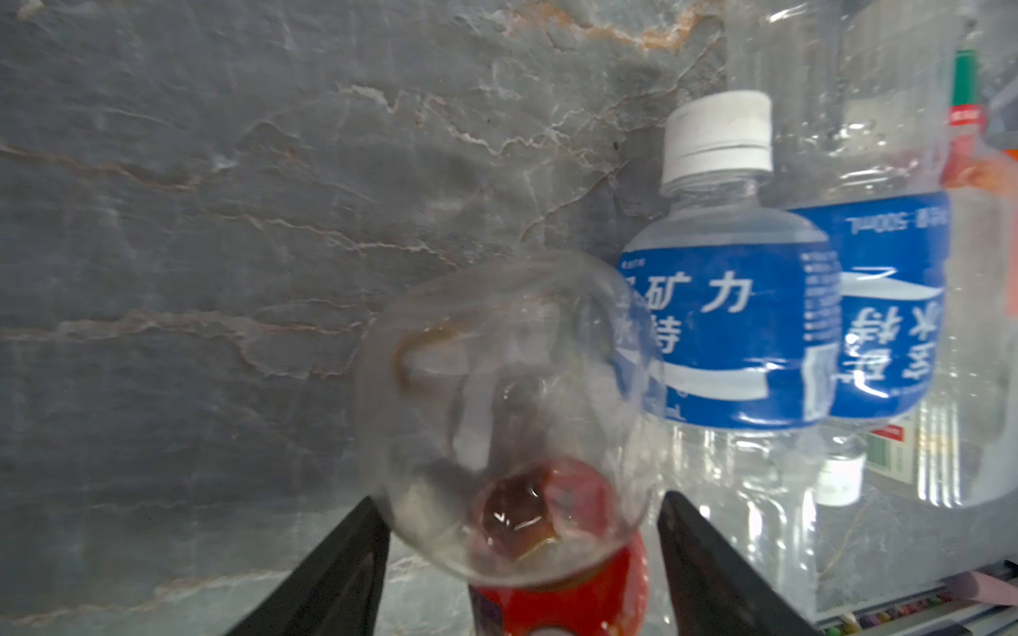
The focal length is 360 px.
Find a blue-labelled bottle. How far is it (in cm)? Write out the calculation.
Location: (733, 268)
Edge pixels: (663, 379), (840, 334)
Apparent span = sqrt((840 - 663)^2 + (379 - 334)^2) = 183 px
Actual span ≈ 4.5 cm
Depth = focal length * actual span / apparent span = 360 * 4.5 / 183 = 8.9 cm
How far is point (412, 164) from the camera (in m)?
0.113
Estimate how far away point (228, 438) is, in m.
0.102
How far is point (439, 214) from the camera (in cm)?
11.7
